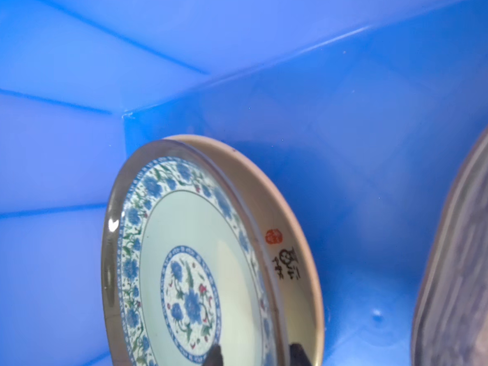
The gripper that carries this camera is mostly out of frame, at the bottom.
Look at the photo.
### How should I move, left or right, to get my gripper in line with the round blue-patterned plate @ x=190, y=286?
left

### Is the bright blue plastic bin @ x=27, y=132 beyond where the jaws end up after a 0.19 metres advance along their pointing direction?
Nope

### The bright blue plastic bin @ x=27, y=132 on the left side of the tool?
Yep

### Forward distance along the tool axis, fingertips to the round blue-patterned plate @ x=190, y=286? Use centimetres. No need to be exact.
5

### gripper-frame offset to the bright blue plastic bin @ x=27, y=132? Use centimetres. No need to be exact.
13 left, 5 up, 9 forward

